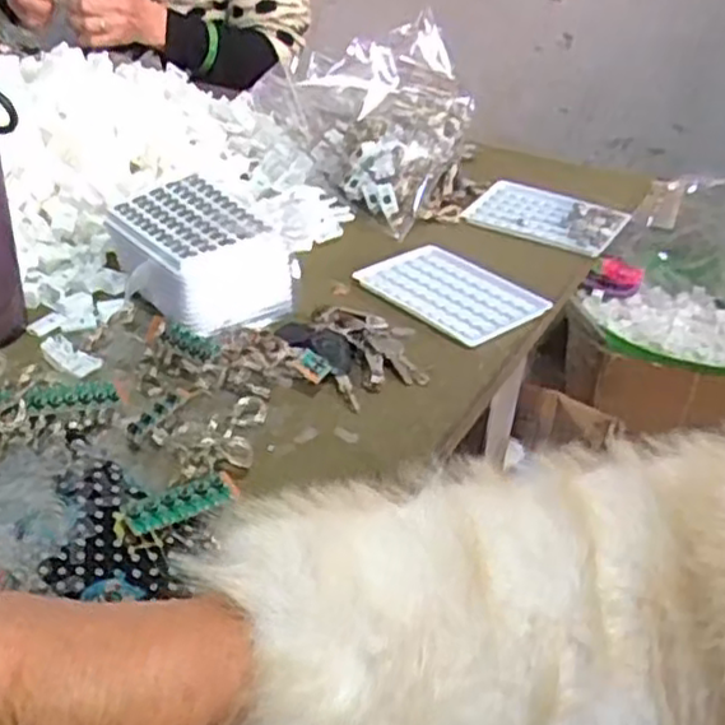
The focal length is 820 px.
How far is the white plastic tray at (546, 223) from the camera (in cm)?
76.9
